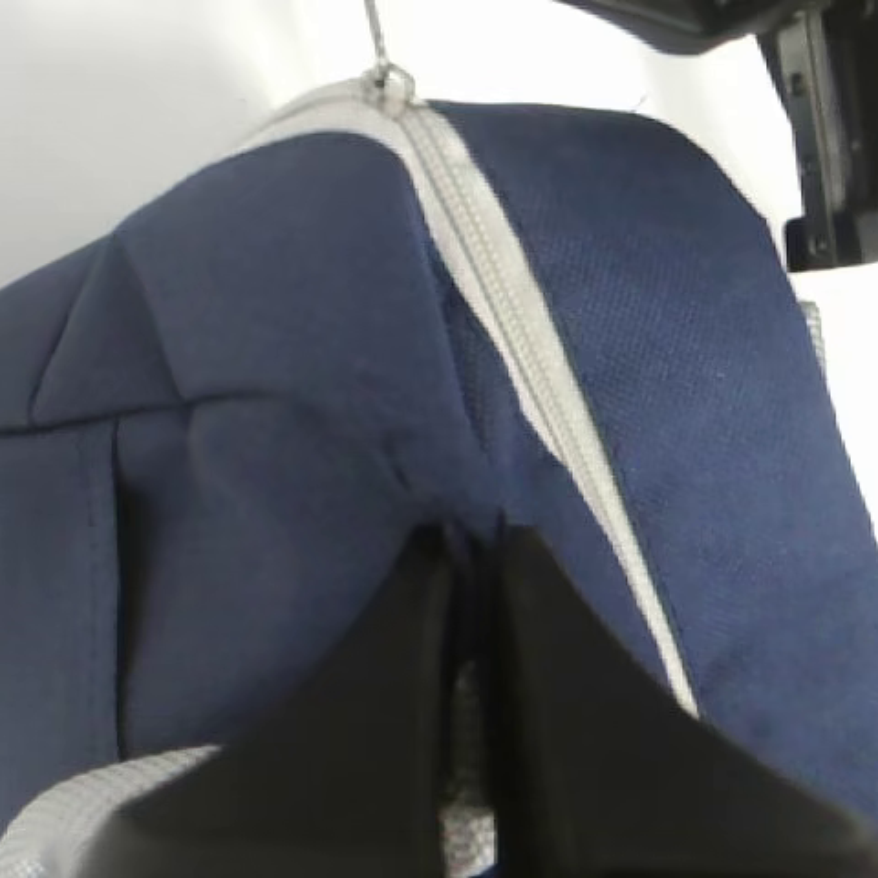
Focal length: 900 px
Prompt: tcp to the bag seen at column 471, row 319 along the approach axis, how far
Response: 1.7 cm

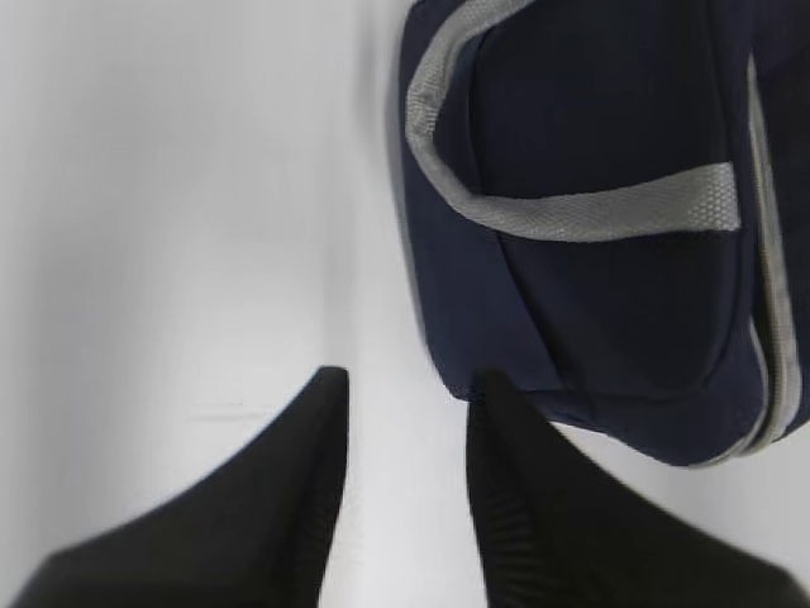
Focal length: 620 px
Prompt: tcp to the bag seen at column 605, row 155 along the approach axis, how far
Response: 12.4 cm

